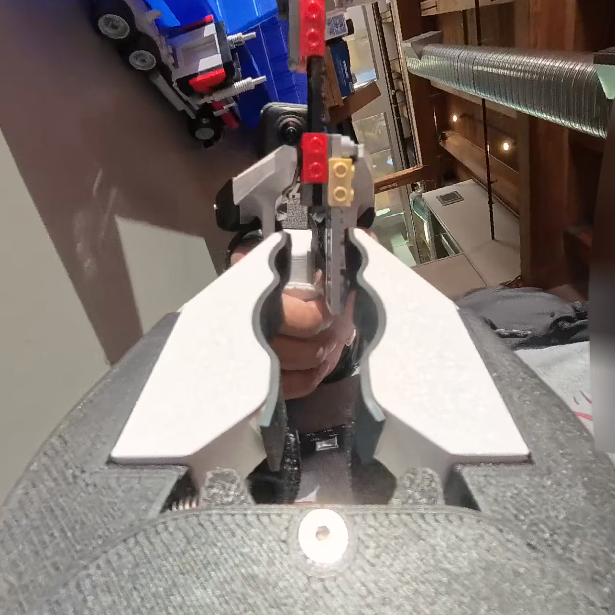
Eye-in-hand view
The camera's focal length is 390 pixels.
**Which is closest to the camera between point 193,335 and point 161,129?
(A) point 161,129 (B) point 193,335**
(B) point 193,335

**I'd like to know which is nearer the camera: point 137,30 or point 486,13.
(A) point 486,13 (B) point 137,30**
(B) point 137,30

**What distance separates point 193,335 from point 137,30?
(A) 21.6 cm (B) 12.6 cm**
(A) 21.6 cm

**Tell me by how much point 23,233 is farther from the camera than point 424,447.
(A) 6.3 cm (B) 10.6 cm**
(A) 6.3 cm

**Is point 162,413 more than 3.1 cm from where the picture was taken?
(A) Yes (B) No**
(A) Yes

**Tell me the distance between point 23,233 and point 486,13.
(A) 297.3 cm (B) 616.7 cm**
(B) 616.7 cm

**Distance between point 424,447 and point 161,129 please
(A) 25.9 cm (B) 10.8 cm (C) 16.7 cm (D) 7.0 cm**
(A) 25.9 cm

